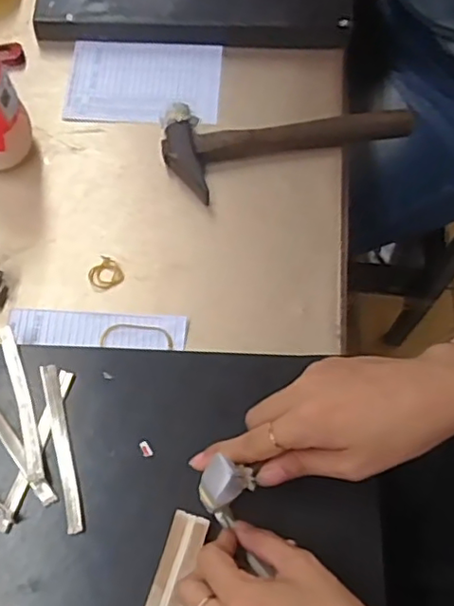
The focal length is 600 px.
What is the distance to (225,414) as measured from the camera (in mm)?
427

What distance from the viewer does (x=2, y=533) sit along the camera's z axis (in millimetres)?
379

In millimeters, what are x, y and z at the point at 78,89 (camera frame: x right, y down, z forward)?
(-142, -197, 580)

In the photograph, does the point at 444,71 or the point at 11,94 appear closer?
the point at 11,94

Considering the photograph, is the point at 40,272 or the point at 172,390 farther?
the point at 40,272

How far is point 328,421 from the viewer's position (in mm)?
338

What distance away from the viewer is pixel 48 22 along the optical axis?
59.3cm

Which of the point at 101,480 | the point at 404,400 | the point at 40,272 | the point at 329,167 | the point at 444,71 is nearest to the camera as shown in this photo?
the point at 404,400

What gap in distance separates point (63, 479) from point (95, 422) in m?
0.046

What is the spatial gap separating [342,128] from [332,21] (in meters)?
0.115

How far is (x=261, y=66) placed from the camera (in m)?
0.607

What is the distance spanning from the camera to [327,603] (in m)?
0.316

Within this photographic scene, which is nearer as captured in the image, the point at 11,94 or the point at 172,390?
the point at 172,390

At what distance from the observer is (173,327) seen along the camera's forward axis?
0.472m

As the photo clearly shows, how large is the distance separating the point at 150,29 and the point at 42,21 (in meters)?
0.104

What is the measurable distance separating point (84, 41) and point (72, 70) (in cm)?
3.3

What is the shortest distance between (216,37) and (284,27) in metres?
0.063

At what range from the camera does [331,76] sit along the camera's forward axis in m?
0.606

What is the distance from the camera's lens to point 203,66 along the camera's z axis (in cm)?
59.6

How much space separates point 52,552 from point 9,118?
0.348 metres

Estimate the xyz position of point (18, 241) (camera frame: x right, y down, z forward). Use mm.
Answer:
(-181, -52, 511)

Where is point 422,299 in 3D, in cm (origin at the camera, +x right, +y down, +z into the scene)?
(33.6, 0.0, 108.1)

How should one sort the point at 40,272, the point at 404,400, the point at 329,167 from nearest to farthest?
the point at 404,400, the point at 40,272, the point at 329,167
